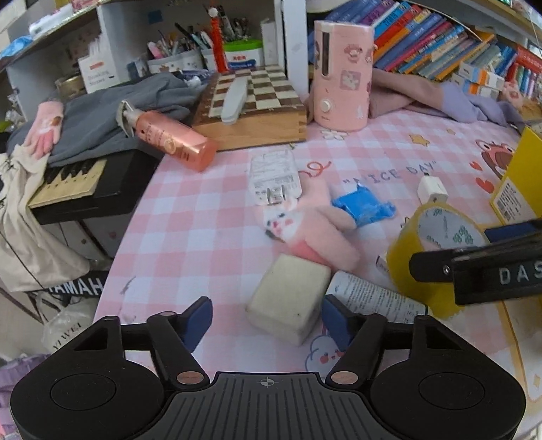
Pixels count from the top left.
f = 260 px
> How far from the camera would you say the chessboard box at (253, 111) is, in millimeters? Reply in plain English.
The range from the camera to the chessboard box at (253, 111) is 304 millimeters.
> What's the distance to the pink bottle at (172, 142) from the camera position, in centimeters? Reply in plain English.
The camera sees the pink bottle at (172, 142) at a depth of 27.5 centimeters.
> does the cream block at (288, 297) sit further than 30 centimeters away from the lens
No.
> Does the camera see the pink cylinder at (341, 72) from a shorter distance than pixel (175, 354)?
No.
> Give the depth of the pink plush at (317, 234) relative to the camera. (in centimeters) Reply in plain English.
In this image, the depth of the pink plush at (317, 234) is roughly 17.8 centimeters.
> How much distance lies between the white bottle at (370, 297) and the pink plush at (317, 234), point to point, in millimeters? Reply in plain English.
A string stretched from the white bottle at (370, 297) to the pink plush at (317, 234) would measure 56 millimeters.
